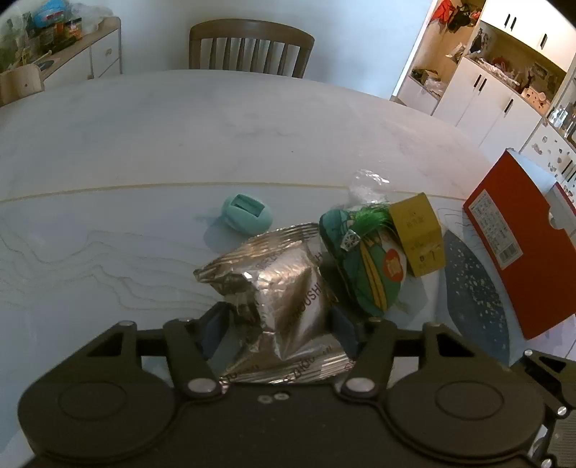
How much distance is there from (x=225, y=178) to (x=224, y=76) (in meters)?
0.265

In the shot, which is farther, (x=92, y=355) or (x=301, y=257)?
(x=301, y=257)

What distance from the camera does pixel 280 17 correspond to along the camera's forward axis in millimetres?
774

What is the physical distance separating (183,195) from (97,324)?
0.419 feet

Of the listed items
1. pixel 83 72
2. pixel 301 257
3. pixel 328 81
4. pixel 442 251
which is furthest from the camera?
pixel 328 81

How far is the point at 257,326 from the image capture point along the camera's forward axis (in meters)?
0.130

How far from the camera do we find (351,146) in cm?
31.9

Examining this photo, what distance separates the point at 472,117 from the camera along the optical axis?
1680mm

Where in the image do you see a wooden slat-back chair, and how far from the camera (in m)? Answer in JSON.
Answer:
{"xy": [252, 29], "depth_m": 0.723}

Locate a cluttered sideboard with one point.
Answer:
[68,54]

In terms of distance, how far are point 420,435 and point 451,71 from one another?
3095 millimetres

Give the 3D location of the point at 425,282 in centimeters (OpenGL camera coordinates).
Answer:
(12.9, -3.4, -21.8)

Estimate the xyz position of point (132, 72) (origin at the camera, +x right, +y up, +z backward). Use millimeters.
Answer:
(-622, 716, -808)

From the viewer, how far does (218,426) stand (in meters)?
0.046

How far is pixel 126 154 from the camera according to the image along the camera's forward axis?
0.765 ft

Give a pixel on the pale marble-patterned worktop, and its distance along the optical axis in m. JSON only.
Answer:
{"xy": [180, 137], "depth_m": 0.263}

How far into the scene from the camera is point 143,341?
0.085 metres

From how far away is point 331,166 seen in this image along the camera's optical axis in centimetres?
28.2

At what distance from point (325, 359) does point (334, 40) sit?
1219 mm

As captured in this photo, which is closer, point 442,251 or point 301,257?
point 301,257
